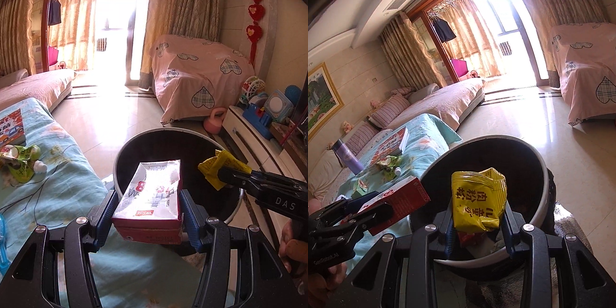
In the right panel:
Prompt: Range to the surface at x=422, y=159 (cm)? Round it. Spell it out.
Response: thirty-five centimetres

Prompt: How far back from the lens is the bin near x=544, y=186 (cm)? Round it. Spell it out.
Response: twelve centimetres

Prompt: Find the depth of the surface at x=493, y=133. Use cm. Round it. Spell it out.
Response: one hundred twenty-seven centimetres

